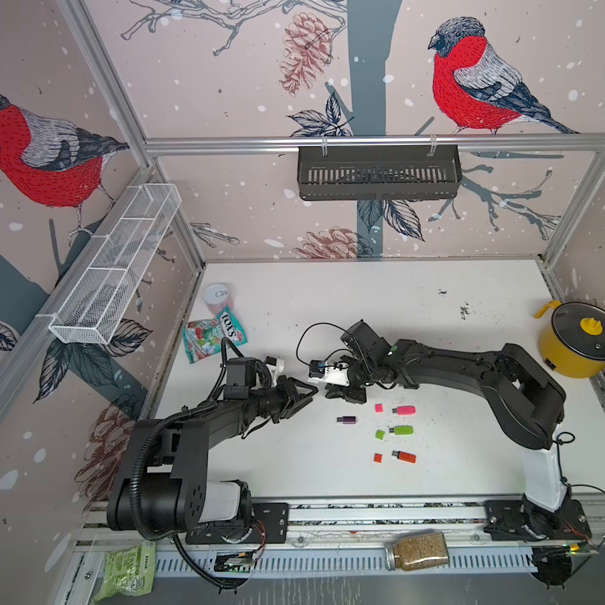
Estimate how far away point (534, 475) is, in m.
0.602
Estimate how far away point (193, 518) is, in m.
0.442
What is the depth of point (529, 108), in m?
0.912
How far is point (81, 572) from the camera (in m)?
0.698
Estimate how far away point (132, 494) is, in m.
0.400
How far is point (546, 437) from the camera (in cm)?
50.8
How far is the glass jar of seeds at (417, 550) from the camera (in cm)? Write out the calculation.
Physical span ≈ 11.8 cm
Endpoints: (385, 550), (449, 550)
Span in the image = 449 - 385 = 64 px
Focal length ≈ 370 px
Distance from the camera = focal length · physical span / span in the image = 370 · 11.8 / 64 = 68.2 cm
